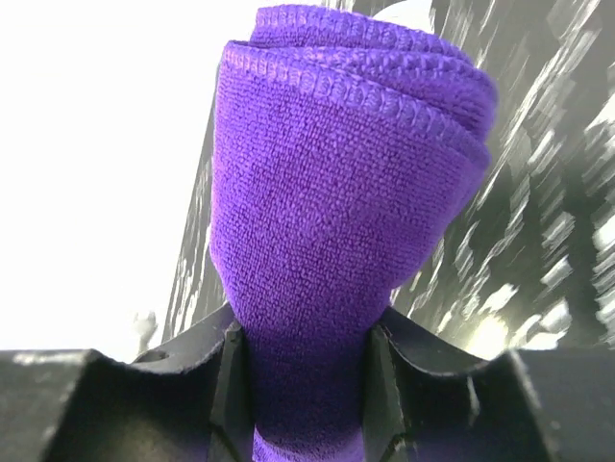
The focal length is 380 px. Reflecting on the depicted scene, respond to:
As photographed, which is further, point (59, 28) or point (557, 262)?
point (59, 28)

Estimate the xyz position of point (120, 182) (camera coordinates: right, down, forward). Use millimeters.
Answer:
(-386, -106, 756)

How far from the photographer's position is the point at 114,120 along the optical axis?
0.740 meters

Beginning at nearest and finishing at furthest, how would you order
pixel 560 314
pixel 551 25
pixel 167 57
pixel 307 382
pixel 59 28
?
pixel 307 382 → pixel 560 314 → pixel 551 25 → pixel 59 28 → pixel 167 57

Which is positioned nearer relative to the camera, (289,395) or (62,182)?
(289,395)

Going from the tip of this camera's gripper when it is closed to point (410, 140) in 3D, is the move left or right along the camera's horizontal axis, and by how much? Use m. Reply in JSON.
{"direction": "right", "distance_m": 0.021}

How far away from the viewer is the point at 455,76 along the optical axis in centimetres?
7.7

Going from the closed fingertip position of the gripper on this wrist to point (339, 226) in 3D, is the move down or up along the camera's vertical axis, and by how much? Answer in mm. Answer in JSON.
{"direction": "up", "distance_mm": 21}

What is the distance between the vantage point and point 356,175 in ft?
0.244

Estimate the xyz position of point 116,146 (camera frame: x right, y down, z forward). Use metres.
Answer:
(-0.389, -0.176, 0.746)

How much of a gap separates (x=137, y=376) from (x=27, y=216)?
785 mm

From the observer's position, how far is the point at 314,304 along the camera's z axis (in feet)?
0.279

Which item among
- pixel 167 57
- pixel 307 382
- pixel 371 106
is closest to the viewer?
pixel 371 106

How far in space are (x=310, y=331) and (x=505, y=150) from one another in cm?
33.0

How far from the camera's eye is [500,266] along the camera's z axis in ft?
1.084

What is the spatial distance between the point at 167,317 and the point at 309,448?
0.750 meters

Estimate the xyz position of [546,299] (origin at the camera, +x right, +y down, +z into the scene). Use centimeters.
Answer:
(18.9, 5.2, 29.9)

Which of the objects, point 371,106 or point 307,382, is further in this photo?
point 307,382

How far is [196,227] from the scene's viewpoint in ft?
2.499

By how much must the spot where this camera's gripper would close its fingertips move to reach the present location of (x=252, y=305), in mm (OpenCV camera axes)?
(-12, -3, -60)

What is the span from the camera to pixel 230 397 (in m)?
0.079

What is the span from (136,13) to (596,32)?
0.764 metres

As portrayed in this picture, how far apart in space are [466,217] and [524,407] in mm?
355

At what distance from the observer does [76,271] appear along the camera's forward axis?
0.716 metres

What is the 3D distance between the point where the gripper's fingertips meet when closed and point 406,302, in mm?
265

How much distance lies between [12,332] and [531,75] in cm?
85.8

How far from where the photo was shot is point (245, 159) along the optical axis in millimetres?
80
